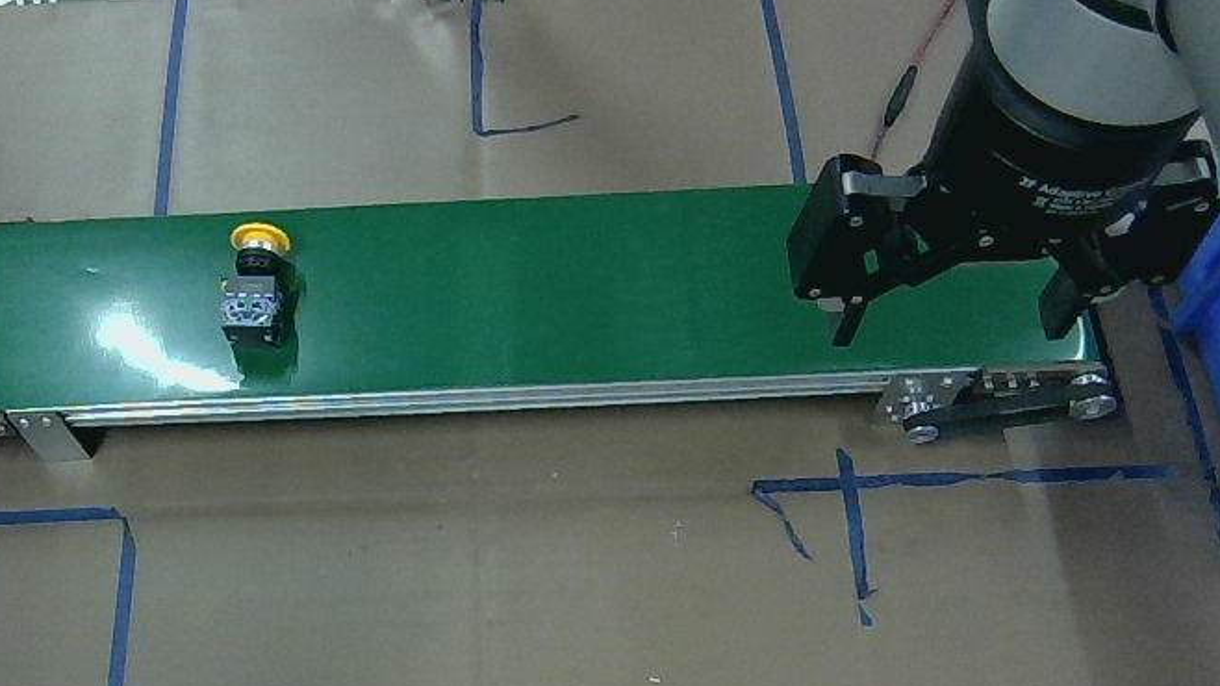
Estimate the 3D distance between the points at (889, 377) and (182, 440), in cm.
48.0
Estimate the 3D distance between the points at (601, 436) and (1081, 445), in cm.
32.2
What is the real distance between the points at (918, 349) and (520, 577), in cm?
29.6
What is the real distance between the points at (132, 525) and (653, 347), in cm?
37.4
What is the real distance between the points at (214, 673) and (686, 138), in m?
0.54
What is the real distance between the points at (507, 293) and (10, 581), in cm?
38.8
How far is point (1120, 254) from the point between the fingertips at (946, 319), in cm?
7.4
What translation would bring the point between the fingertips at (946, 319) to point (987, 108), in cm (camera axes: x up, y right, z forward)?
4.6, -4.4, -15.0
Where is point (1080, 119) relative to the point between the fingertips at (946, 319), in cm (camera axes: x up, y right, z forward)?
3.7, -2.1, -16.6
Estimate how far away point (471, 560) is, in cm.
86.8
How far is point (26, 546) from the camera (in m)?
0.89
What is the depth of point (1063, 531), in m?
0.85
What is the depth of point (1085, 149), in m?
0.41
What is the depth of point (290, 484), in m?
0.90
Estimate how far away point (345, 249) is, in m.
0.90
